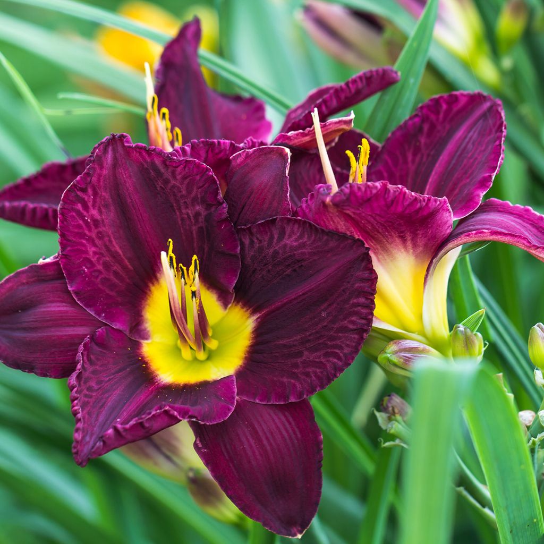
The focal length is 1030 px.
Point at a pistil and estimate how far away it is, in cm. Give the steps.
Pixel: (181, 307)
Opposite edges: (170, 239), (201, 360)
Span in pixels = sqrt((201 - 170)^2 + (360 - 239)^2) = 125 px
Real span ≈ 4.0 cm
Depth = focal length * real span / span in pixels = 1030 * 4.0 / 125 = 33.0 cm
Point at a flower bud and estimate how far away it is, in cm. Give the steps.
Pixel: (183, 468)
Opposite edges: (149, 437), (238, 519)
Span in pixels = sqrt((238 - 149)^2 + (519 - 437)^2) = 121 px
Real span ≈ 4.1 cm
Depth = focal length * real span / span in pixels = 1030 * 4.1 / 121 = 34.9 cm
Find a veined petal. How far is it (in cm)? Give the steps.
Pixel: (142, 229)
Opposite edges: (68, 281), (215, 179)
Span in pixels = sqrt((215 - 68)^2 + (281 - 179)^2) = 179 px
Real span ≈ 5.5 cm
Depth = focal length * real span / span in pixels = 1030 * 5.5 / 179 = 31.6 cm
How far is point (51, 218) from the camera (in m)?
0.338
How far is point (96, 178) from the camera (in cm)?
30.7
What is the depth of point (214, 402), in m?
0.304
